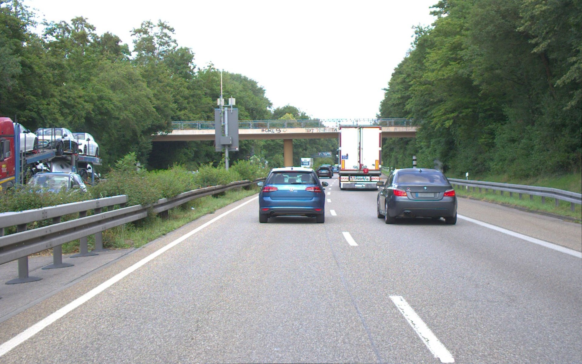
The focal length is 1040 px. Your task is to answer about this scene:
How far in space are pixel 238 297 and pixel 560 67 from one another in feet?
137

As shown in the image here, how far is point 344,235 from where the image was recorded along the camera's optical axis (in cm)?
2368

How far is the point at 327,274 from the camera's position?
15163 mm

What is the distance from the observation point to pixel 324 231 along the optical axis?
24.9 meters

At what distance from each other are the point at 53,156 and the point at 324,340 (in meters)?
38.2

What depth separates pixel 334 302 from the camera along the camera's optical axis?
476 inches

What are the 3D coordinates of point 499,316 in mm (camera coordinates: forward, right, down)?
(10793, 2185, 1429)

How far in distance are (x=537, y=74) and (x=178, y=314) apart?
162 feet

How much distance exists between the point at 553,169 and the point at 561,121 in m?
3.09

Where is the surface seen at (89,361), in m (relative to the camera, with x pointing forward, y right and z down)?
(8.35, -1.60, 1.46)

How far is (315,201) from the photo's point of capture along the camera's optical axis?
84.7ft

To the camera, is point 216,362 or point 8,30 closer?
point 216,362

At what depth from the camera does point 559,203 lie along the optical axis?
3621 cm

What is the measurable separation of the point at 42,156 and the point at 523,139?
27944 millimetres

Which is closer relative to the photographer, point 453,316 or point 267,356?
point 267,356

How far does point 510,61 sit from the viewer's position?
5687 cm

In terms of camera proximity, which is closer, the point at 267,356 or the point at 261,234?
the point at 267,356

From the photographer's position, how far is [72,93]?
72082 mm

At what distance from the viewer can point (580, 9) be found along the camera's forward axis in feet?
137

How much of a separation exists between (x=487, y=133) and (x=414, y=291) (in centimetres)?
5743

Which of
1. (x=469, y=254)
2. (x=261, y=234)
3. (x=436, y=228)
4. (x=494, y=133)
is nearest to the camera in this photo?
(x=469, y=254)

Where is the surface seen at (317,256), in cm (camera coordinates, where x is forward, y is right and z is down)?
(1821, 49, 136)

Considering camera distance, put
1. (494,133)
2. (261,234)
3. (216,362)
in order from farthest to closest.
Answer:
(494,133)
(261,234)
(216,362)
